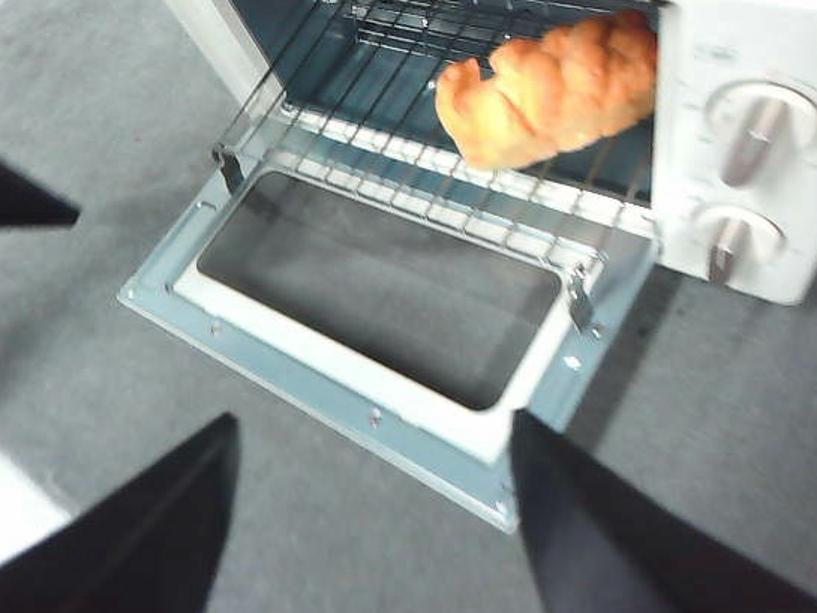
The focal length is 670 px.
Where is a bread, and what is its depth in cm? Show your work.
Pixel: (570, 89)
Opposite edges: (536, 40), (570, 150)
Apparent size = √((570 - 536)² + (150 - 40)²) = 115 px
Actual size ≈ 5.6 cm
Distance = focal length × actual size / apparent size = 670 × 5.6 / 115 = 32.6 cm
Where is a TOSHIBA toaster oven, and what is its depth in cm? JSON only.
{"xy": [415, 296], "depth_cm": 42.4}
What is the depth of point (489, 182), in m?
0.390
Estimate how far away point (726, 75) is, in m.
0.226
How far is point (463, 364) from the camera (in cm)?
39.2
